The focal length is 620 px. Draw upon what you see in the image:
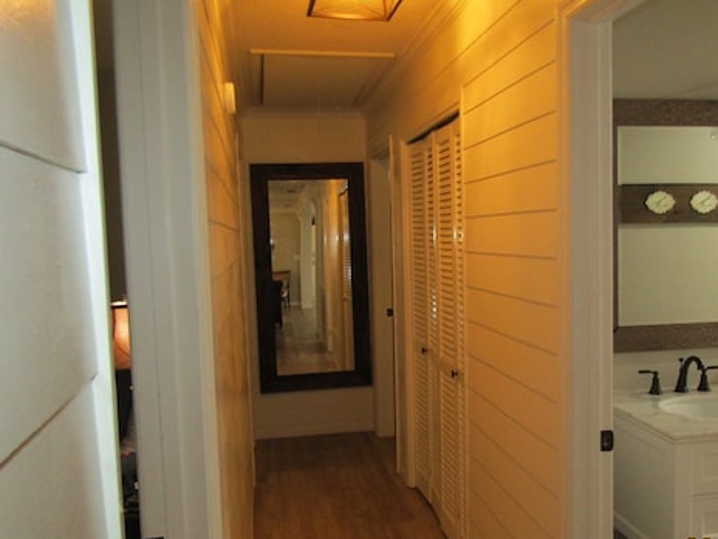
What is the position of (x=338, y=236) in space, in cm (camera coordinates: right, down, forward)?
(-16, -27, 502)

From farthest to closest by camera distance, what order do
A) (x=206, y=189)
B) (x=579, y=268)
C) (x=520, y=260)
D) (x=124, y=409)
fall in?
(x=124, y=409) → (x=520, y=260) → (x=579, y=268) → (x=206, y=189)

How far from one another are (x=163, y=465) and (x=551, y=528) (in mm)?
1234

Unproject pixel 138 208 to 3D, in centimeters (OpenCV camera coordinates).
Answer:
(-41, -11, 119)

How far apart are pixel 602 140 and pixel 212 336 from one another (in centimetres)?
115

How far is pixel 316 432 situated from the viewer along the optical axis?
199 inches

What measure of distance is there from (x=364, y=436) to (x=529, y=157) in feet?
11.6

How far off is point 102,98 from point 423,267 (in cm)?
184

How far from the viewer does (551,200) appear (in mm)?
1765

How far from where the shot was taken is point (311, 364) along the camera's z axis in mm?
5051

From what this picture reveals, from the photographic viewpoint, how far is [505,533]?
226 centimetres

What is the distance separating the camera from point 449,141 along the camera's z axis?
293 centimetres

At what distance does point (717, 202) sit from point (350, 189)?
290cm

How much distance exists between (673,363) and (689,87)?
1.18 meters

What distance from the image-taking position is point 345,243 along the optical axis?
4967 millimetres

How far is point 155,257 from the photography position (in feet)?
3.91

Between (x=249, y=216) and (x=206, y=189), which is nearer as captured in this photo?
(x=206, y=189)

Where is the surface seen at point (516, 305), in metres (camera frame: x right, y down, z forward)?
(0.54, 0.12, 2.07)

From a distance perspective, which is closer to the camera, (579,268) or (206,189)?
(206,189)

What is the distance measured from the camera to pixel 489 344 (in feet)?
7.71

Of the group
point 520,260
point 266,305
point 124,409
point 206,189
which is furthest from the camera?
point 266,305

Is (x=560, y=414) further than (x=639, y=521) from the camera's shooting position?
No

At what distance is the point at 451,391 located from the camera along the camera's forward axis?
10.3ft
